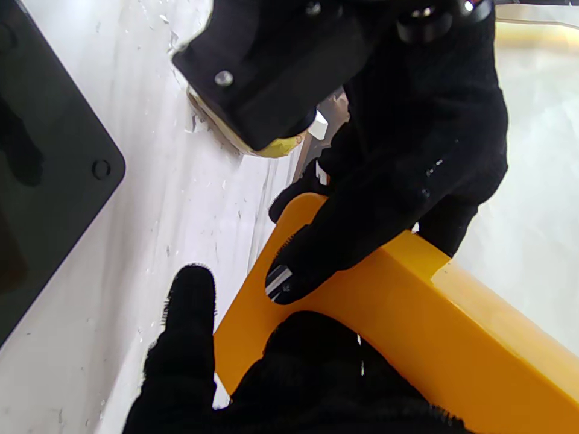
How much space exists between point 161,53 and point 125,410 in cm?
28.0

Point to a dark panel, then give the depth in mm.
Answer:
(4, 181), 140 mm

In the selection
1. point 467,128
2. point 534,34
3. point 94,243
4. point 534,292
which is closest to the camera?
point 467,128

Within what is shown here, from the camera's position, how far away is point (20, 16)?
0.137 meters

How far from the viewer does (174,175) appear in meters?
0.290

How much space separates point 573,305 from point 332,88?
63.7cm

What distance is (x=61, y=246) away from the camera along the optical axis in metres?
0.168

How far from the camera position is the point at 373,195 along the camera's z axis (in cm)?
11.4

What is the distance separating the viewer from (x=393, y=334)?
10.0cm

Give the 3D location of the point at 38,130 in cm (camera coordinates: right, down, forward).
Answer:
(-10.8, -3.7, 15.0)

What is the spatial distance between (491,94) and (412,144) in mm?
36

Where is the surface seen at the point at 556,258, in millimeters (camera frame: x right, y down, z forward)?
(473, 73, 541)

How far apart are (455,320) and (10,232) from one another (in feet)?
0.567

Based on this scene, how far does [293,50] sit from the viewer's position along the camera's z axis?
0.080 m

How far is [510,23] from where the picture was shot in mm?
842

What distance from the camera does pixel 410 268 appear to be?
0.335 ft

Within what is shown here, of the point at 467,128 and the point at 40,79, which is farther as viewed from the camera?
the point at 40,79

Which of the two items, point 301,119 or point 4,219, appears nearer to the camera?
point 301,119

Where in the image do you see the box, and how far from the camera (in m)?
[444,337], 0.093 m
